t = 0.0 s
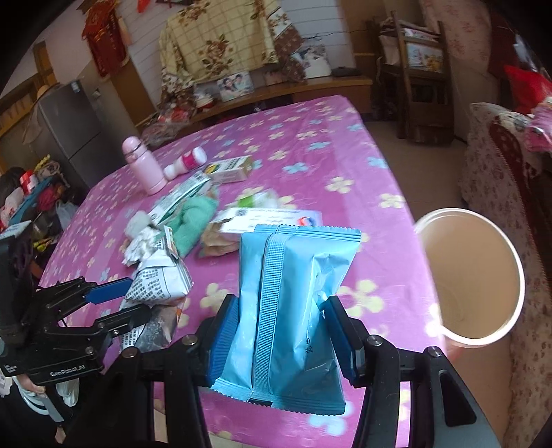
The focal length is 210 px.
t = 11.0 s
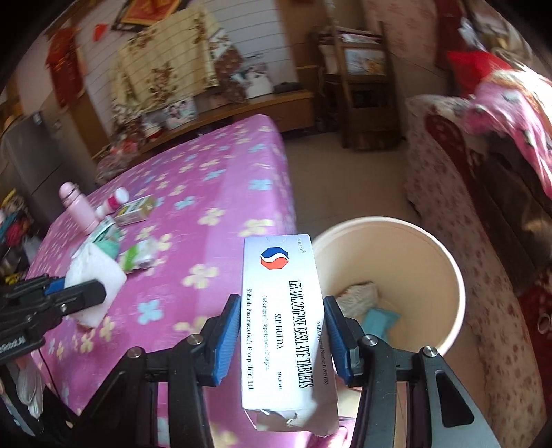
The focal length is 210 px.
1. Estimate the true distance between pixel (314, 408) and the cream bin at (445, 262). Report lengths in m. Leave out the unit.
0.310
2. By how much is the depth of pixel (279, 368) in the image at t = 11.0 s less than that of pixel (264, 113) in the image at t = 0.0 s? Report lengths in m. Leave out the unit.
0.577
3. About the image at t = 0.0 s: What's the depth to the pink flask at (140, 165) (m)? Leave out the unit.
0.412
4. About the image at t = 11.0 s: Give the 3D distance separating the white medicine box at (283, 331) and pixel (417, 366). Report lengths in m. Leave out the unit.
0.065
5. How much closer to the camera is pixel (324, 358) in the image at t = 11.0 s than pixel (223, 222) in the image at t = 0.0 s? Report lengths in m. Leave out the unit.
0.152
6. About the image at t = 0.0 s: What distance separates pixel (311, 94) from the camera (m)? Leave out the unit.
1.131
